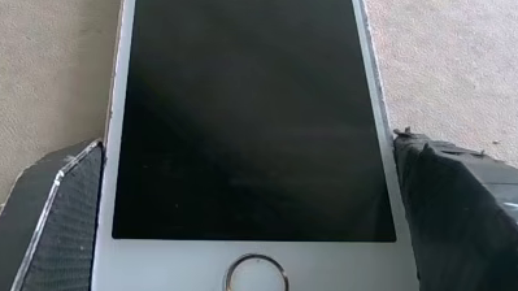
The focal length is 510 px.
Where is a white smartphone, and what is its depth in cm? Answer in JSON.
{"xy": [253, 220], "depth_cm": 9.1}
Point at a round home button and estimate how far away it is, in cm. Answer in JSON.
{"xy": [257, 285], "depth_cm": 8.4}
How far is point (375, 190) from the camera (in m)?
0.094
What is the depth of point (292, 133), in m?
0.101
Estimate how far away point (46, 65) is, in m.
0.119
